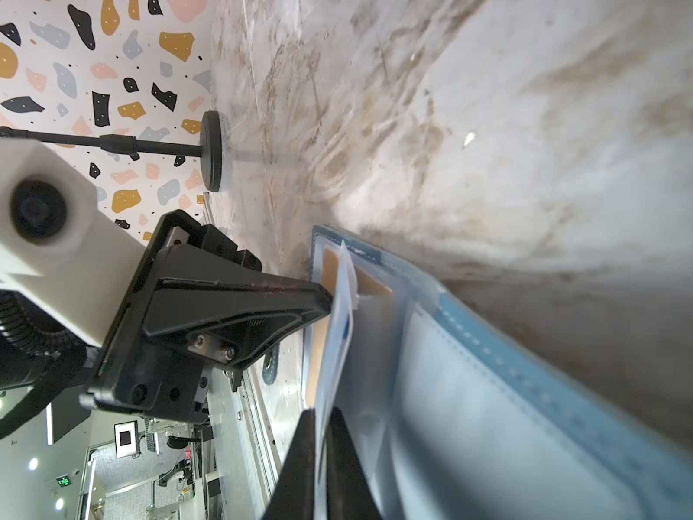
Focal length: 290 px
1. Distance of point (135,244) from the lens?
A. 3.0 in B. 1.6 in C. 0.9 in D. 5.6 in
D. 5.6 in
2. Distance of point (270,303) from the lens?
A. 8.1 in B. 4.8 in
B. 4.8 in
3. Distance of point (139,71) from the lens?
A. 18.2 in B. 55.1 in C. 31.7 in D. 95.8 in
A. 18.2 in
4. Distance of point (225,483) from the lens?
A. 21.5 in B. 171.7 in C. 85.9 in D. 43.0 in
A. 21.5 in
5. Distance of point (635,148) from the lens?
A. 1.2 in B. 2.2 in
B. 2.2 in
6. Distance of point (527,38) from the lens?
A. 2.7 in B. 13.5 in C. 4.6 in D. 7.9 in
A. 2.7 in
